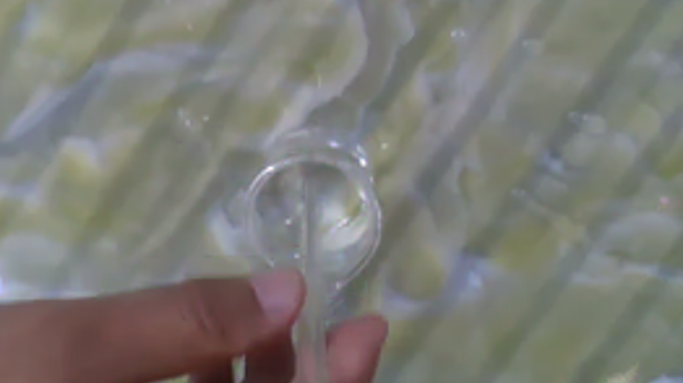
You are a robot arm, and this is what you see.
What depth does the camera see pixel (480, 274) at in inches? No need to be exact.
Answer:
22 in.
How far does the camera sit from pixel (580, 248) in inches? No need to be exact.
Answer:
22 in.
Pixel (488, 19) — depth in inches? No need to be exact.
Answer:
21 in.
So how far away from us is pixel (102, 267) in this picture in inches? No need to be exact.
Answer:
22 in.
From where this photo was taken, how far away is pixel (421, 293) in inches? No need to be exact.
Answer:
22 in.
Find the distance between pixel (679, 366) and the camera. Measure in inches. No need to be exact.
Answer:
23 in.
